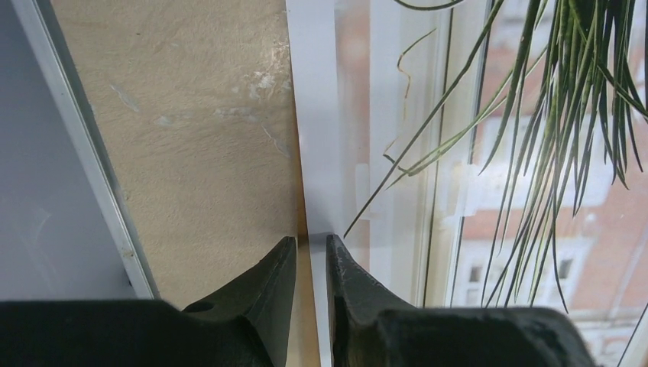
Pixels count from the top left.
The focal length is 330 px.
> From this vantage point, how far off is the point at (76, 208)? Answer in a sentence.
The depth is 6.1 inches.
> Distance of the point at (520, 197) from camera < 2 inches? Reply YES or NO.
NO
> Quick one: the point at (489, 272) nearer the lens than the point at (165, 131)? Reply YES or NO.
NO
